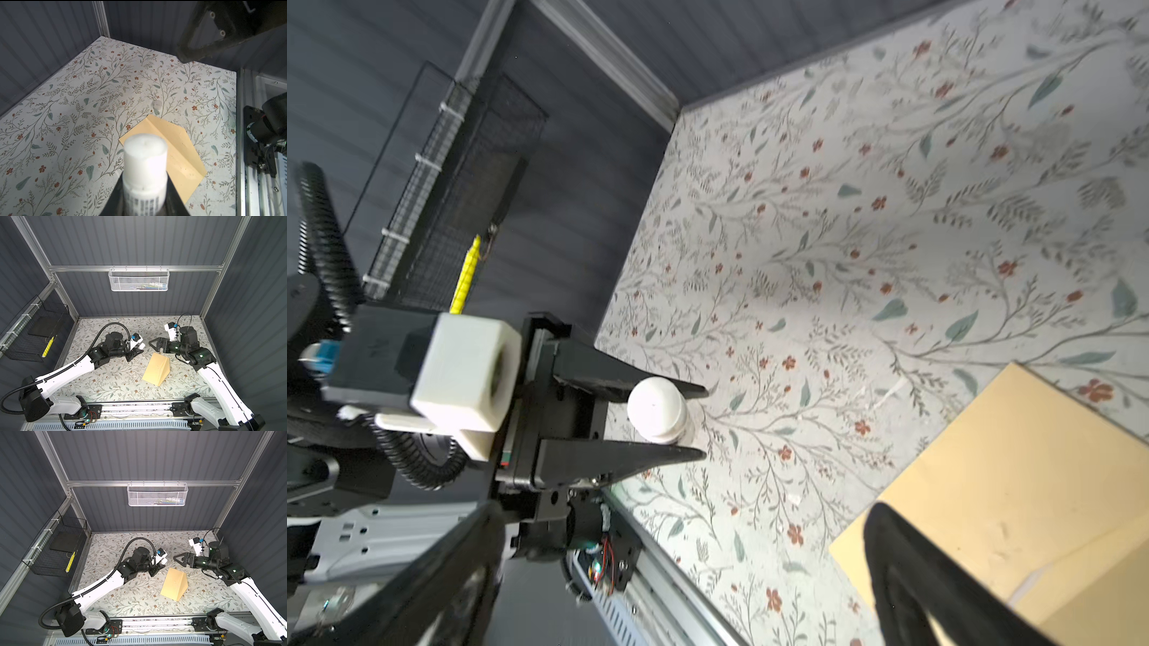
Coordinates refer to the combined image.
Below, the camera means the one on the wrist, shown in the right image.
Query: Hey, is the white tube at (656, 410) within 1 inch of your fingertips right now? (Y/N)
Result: N.
